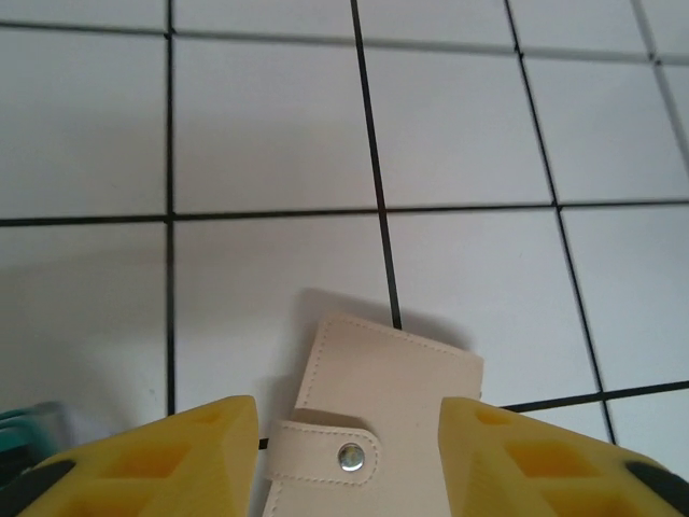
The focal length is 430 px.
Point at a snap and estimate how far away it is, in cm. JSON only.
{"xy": [350, 458], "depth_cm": 17.8}
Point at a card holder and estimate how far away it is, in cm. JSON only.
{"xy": [388, 372], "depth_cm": 18.6}
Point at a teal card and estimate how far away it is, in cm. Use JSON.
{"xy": [19, 422], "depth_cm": 15.4}
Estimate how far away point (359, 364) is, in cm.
18.6
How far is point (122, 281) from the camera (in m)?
0.18
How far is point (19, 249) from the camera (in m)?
0.18
